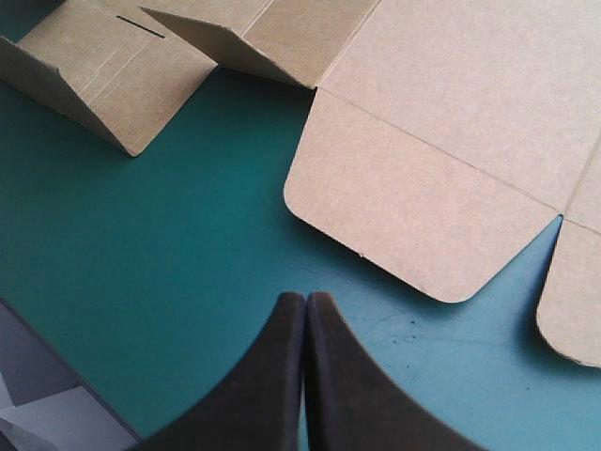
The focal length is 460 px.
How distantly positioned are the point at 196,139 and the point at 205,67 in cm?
6.7

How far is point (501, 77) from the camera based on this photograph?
33.0 centimetres

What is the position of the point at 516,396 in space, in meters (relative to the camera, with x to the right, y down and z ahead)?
(0.117, 0.104, 0.252)

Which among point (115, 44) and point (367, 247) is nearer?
point (367, 247)

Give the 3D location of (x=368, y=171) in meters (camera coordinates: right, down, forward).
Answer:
(0.045, -0.021, 0.305)

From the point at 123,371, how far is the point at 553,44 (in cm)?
36.7

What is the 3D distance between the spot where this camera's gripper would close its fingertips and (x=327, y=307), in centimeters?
1.7

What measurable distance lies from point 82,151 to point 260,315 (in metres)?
0.19

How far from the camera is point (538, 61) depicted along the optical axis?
33.4 centimetres

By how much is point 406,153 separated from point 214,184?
136mm

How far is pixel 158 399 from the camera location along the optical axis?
27.4 cm

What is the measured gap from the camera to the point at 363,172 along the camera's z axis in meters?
0.30

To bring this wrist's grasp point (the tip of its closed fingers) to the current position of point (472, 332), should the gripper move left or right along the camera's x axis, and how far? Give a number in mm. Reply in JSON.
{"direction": "right", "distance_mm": 98}

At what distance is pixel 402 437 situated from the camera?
62 millimetres

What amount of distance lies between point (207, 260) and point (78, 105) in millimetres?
130

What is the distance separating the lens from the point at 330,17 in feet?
1.21

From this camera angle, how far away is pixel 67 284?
31.3cm

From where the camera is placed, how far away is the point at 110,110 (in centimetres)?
36.4

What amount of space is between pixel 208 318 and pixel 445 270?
14.7cm

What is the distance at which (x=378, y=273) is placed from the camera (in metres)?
0.29

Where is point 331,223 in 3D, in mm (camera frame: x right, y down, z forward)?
(20, 12, 290)

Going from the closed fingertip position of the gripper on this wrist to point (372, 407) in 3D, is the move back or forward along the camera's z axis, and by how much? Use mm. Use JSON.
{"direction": "back", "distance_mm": 51}

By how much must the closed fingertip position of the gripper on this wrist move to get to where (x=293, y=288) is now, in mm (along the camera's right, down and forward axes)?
(-5, 22, 171)

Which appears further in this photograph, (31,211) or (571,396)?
(31,211)
